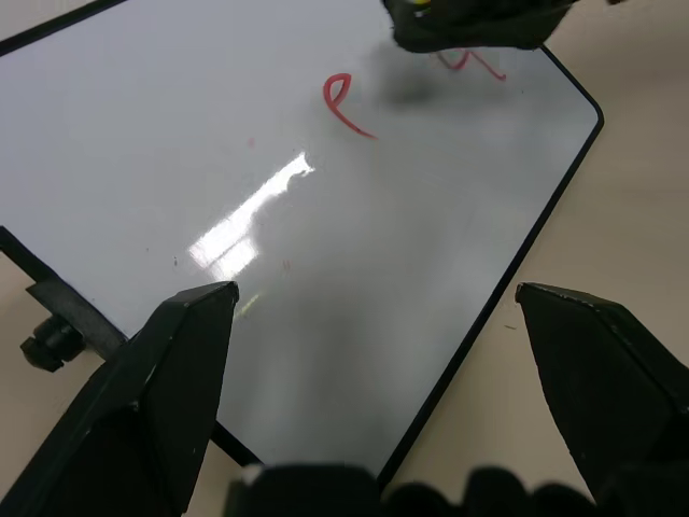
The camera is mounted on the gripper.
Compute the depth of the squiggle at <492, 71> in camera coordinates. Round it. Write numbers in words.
twenty-three centimetres
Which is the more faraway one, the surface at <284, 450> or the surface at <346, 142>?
the surface at <346, 142>
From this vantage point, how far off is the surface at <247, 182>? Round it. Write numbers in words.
fifteen centimetres
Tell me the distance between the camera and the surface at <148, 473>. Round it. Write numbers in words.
six centimetres
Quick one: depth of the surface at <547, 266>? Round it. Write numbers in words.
nineteen centimetres
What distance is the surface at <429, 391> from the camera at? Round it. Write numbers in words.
sixteen centimetres
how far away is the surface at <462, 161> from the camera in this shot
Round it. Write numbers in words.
twenty centimetres
